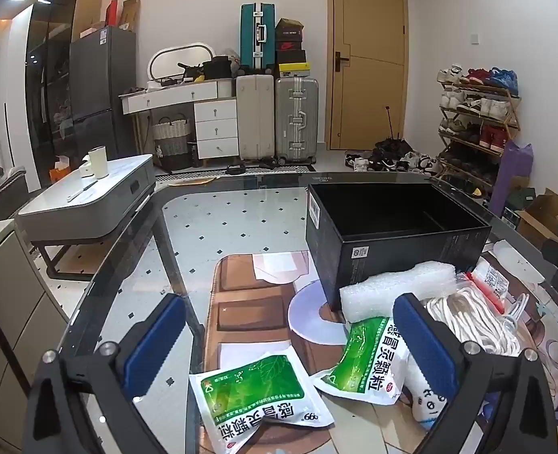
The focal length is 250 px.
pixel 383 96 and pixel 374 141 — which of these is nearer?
pixel 383 96

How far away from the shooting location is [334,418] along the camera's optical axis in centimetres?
12.2

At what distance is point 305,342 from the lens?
180mm

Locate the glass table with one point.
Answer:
(220, 213)

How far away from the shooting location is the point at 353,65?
6.625ft

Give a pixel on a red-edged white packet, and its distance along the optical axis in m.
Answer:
[489,278], 0.182 m

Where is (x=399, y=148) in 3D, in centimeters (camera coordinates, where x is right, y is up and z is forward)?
(118.8, 77.8, 216.3)

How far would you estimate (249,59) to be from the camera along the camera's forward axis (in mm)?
1594

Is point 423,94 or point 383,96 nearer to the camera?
point 423,94

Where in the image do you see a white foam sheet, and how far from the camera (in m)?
(397,286), 0.158 m

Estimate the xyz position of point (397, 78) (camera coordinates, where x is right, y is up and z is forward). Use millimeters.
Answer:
(1245, 1582, 2075)

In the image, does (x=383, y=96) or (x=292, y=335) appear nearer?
(x=292, y=335)

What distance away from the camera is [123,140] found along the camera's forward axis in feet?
5.820

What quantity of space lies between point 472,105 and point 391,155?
99.6 centimetres

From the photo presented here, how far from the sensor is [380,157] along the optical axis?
6.462ft

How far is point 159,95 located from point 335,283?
6.709 ft

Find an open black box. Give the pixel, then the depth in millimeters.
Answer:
[393,229], 314 millimeters

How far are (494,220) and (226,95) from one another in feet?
6.257

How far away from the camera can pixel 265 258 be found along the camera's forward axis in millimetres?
275

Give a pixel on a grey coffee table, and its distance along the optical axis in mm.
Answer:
[87, 196], 695 mm

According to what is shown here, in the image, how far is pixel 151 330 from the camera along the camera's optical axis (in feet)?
0.243

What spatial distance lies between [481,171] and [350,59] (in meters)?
1.646
